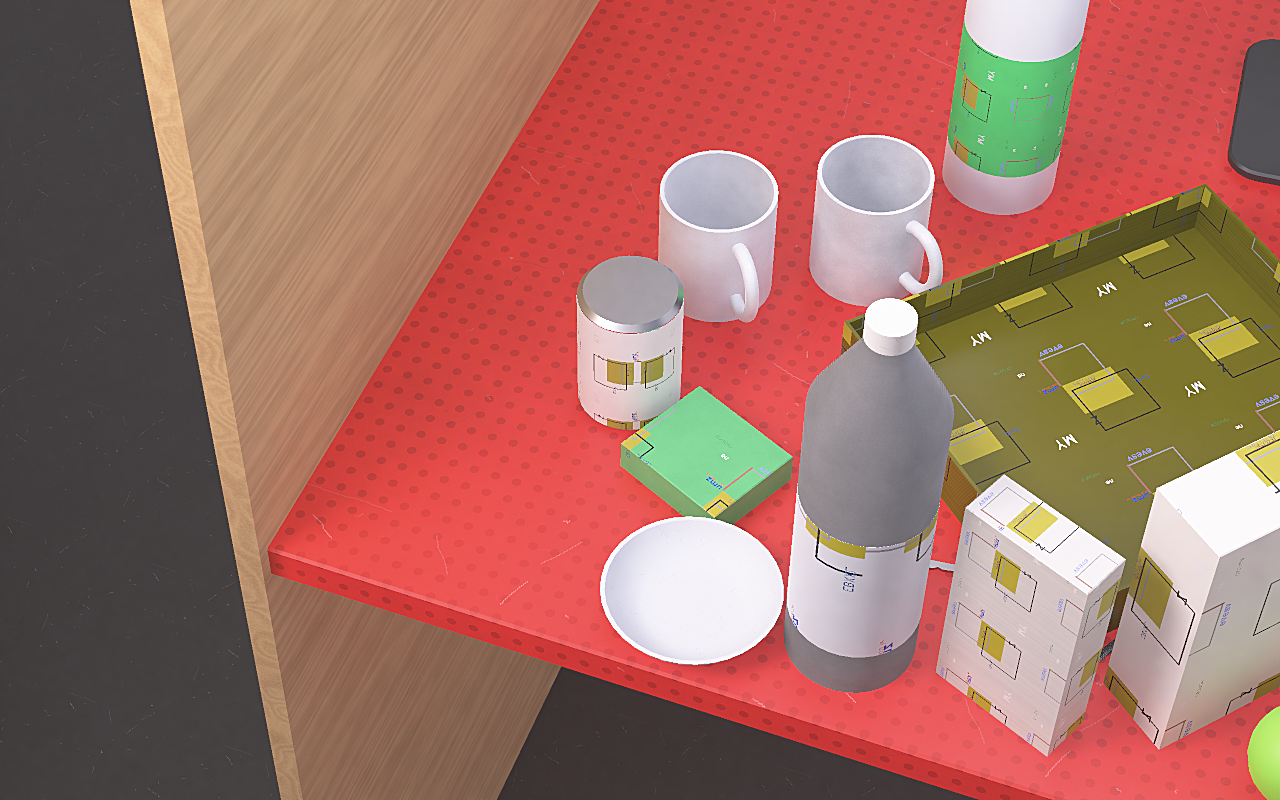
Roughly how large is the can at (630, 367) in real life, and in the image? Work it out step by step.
Physical size ≈ 12.6 cm
Edges: (630, 256), (630, 430)
Size in pixels = 430 - 256 = 174 px
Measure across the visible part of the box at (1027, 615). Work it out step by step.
Physical size ≈ 10.1 cm
Edges: (949, 595), (1104, 636)
Size in pixels = √((1104 - 949)² + (636 - 595)²) = 160 px
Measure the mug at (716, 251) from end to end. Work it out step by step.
Physical size ≈ 12.6 cm
Edges: (715, 321), (719, 150)
Size in pixels = √((719 - 715)² + (321 - 150)²) = 171 px
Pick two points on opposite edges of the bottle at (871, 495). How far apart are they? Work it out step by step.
Physical size ≈ 8.5 cm
Edges: (798, 483), (938, 506)
Size in pixels = √((938 - 798)² + (506 - 483)²) = 142 px
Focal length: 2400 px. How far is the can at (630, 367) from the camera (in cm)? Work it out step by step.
Depth = focal length · physical size / size in pixels = 2400 · 12.6 / 174 = 173.8 cm
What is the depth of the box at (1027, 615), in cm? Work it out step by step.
Depth = focal length · physical size / size in pixels = 2400 · 10.1 / 160 = 151.5 cm
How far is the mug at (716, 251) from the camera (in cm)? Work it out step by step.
Depth = focal length · physical size / size in pixels = 2400 · 12.6 / 171 = 176.8 cm
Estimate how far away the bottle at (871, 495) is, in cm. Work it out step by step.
Depth = focal length · physical size / size in pixels = 2400 · 8.5 / 142 = 143.7 cm
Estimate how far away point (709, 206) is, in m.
1.810
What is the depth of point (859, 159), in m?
1.796
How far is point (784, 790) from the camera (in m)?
2.475
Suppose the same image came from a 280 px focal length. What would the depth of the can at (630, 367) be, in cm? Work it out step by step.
Depth = focal length · physical size / size in pixels = 280 · 12.6 / 174 = 20.3 cm
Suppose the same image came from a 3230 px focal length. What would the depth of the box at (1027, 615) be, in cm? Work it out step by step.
Depth = focal length · physical size / size in pixels = 3230 · 10.1 / 160 = 203.9 cm
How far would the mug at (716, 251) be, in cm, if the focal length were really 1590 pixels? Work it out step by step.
Depth = focal length · physical size / size in pixels = 1590 · 12.6 / 171 = 117.2 cm
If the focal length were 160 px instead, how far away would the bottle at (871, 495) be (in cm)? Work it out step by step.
Depth = focal length · physical size / size in pixels = 160 · 8.5 / 142 = 9.6 cm
